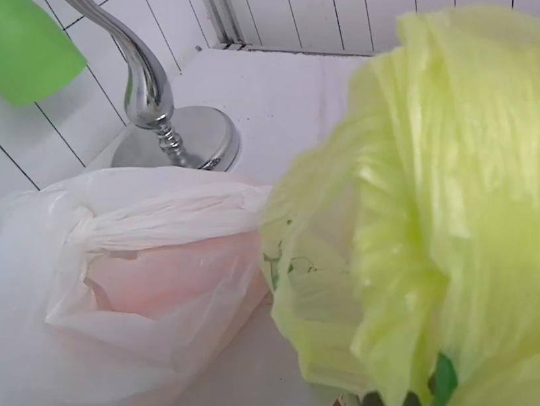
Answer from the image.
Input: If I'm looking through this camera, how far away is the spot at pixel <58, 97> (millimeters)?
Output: 607 millimeters
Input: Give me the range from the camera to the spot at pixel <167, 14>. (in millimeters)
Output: 708 millimeters
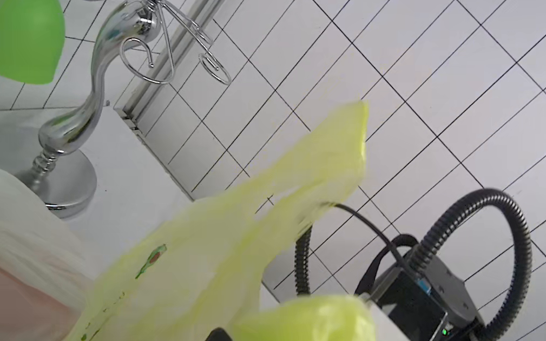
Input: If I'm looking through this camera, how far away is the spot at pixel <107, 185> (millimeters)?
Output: 637 millimeters
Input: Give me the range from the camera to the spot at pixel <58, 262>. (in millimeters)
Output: 384 millimeters
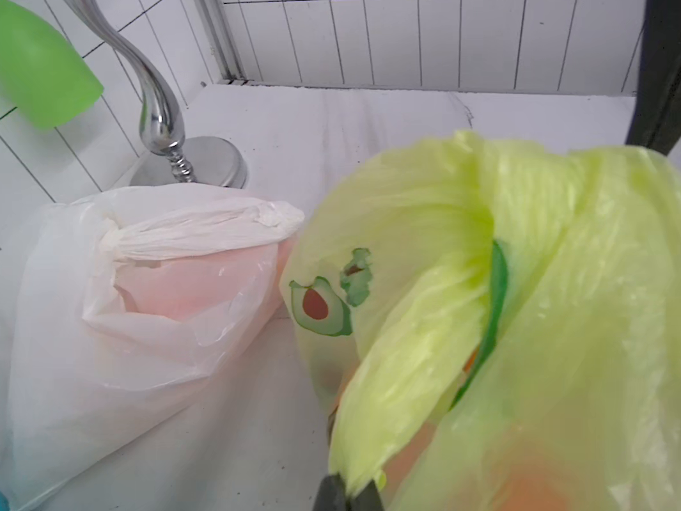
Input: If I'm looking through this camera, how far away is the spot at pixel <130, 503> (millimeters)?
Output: 310 millimeters
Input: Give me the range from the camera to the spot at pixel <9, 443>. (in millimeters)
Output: 267 millimeters
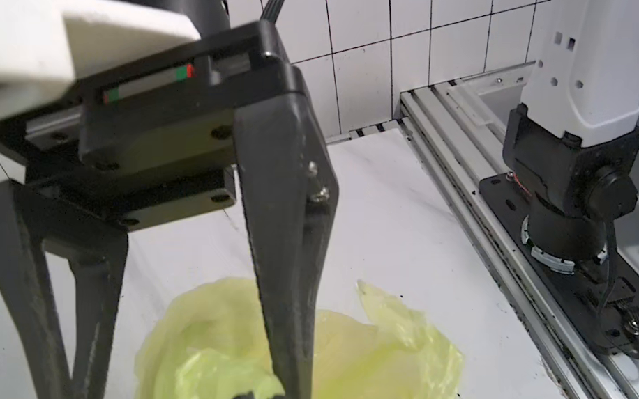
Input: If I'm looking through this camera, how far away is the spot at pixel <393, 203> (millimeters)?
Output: 543 millimeters
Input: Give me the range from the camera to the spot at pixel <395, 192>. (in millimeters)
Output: 556 millimeters
